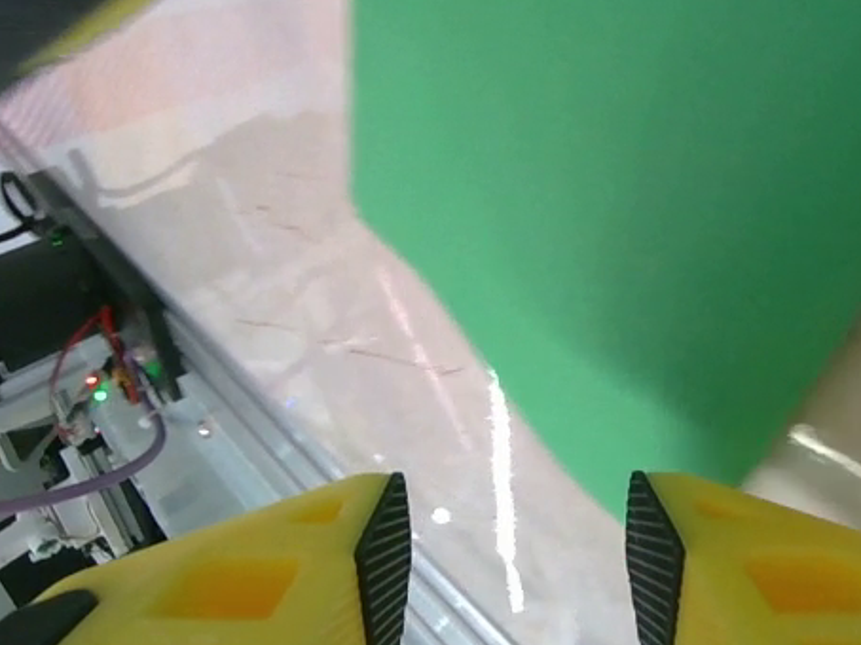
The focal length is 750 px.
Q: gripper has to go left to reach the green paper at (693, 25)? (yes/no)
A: no
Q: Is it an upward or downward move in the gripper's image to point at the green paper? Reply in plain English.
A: Go up to aim at the green paper.
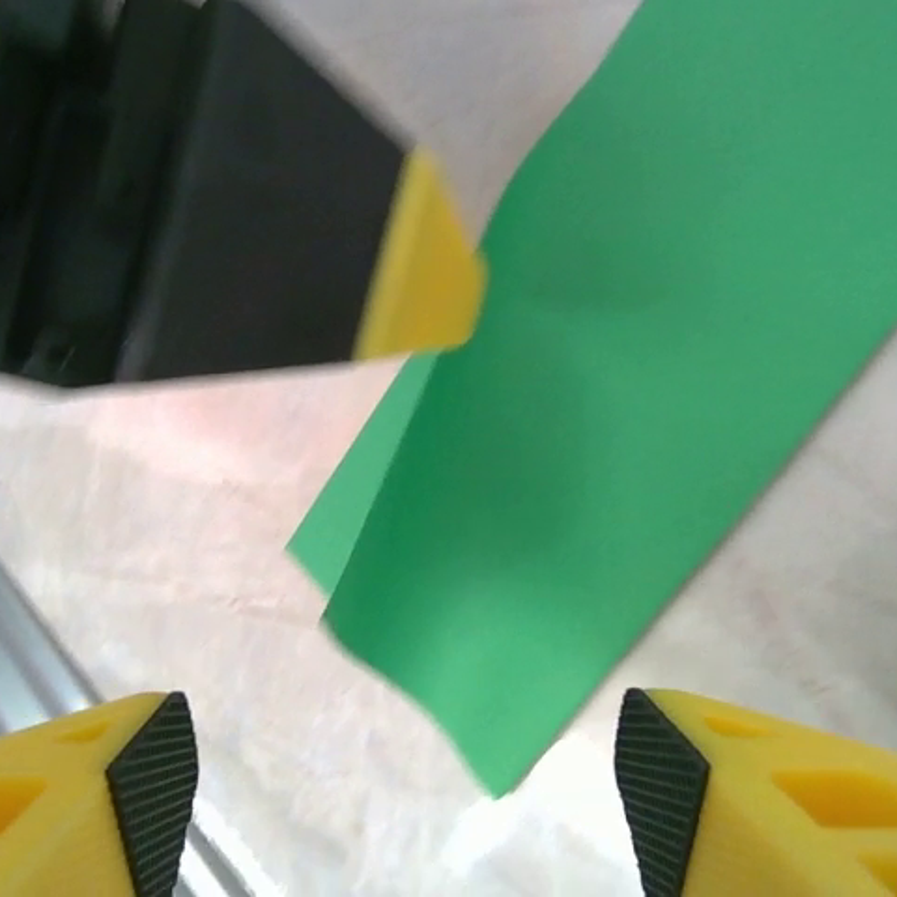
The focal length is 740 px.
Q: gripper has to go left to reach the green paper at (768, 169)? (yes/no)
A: no
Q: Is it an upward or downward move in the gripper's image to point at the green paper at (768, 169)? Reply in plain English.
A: Go up to aim at the green paper at (768, 169).
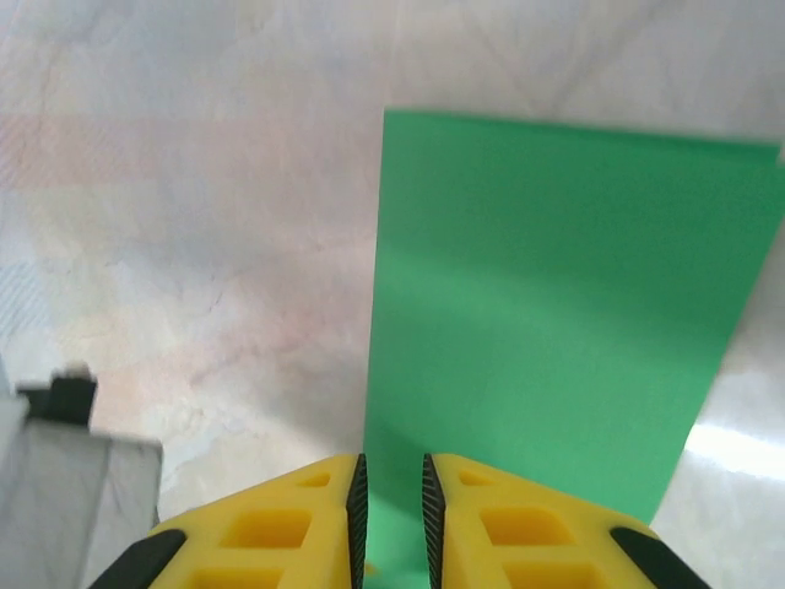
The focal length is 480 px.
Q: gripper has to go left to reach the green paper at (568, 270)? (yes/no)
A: no
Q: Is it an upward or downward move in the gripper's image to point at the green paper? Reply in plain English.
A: Go up to aim at the green paper.
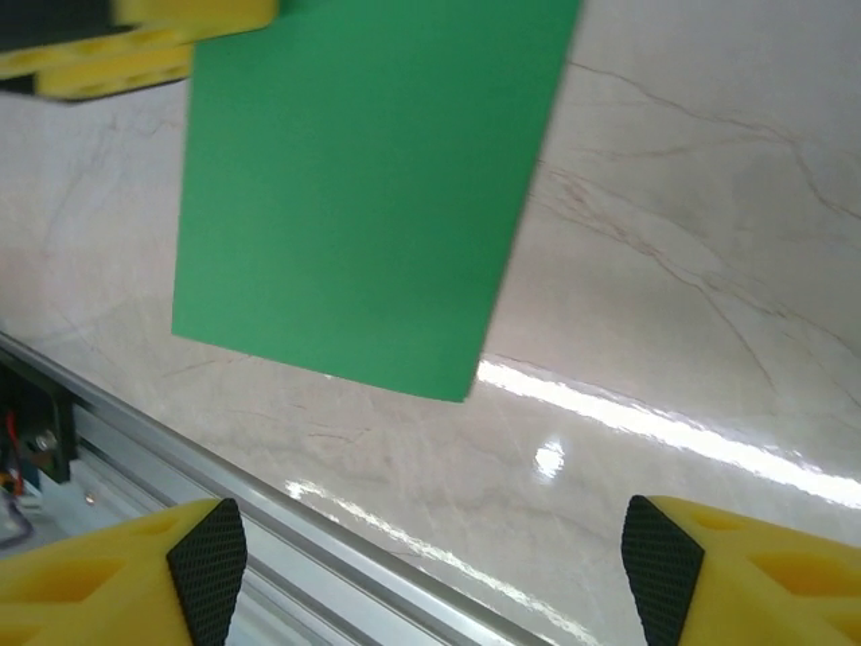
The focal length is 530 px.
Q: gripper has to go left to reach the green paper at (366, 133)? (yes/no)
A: yes
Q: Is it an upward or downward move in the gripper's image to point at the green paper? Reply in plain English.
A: Go up to aim at the green paper.
